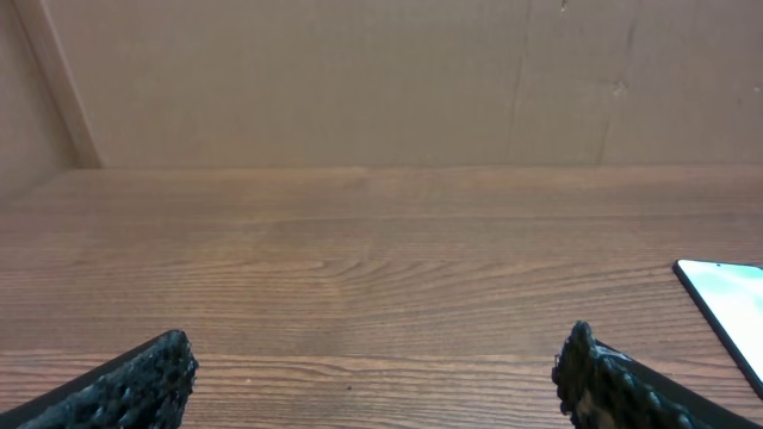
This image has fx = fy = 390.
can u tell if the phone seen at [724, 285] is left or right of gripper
Right.
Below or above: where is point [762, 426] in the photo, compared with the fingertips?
Below.
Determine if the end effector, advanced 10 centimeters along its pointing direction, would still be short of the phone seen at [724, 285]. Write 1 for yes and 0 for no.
1
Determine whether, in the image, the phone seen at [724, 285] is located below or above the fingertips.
Above.
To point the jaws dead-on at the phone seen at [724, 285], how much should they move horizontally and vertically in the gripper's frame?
31.0 centimeters to the right / 13.8 centimeters down.
